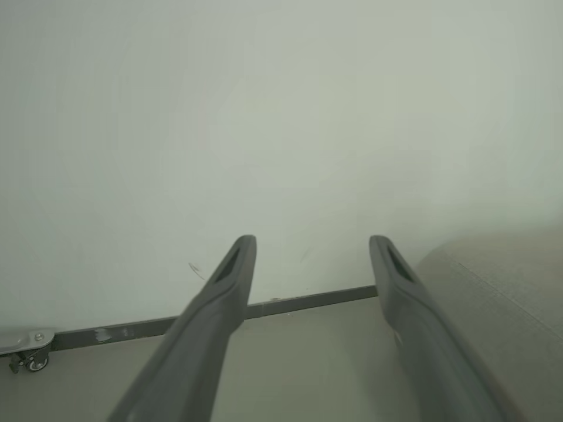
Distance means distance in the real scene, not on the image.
Straight-line distance, the point at 354,99 to the point at 27,107?
approx. 58.2 cm
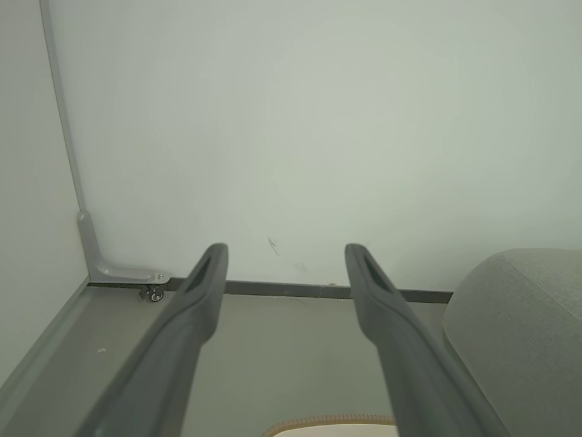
Straight-line distance, the point at 531,243 to the point at 185,107?
approx. 108.6 cm
